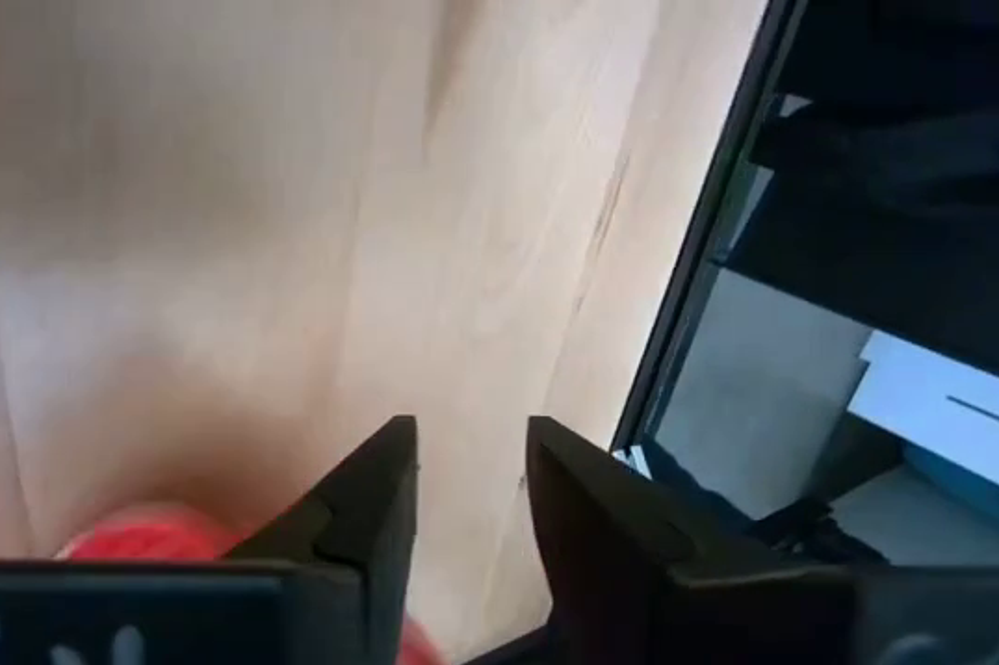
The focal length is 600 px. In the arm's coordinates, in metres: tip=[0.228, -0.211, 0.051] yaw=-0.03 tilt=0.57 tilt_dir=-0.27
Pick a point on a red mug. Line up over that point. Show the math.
Red mug: at (136, 539)
Going straight down, the gripper lands at: (336, 317)
Offset right in the picture ≈ -0.059 m
Offset up in the picture ≈ -0.046 m
Picture right, in the arm's axes = (cos(yaw), sin(yaw)) = (cos(-0.03), sin(-0.03)) = (1.000, -0.030)
Picture up, in the arm's axes = (-sin(yaw), cos(yaw)) = (0.030, 1.000)
Move = offset right × picture right + offset up × picture up = -0.059 × (1.000, -0.030) + (-0.046) × (0.030, 1.000) = (-0.060, -0.044) m
Target = tip + move = (0.228, -0.211) + (-0.060, -0.044) = (0.168, -0.255) m
Length of the move = √((-0.060)² + (-0.044)²) = 0.074 m
Lined up already (within 0.02 m)? 0.074 ≥ 0.02, so no
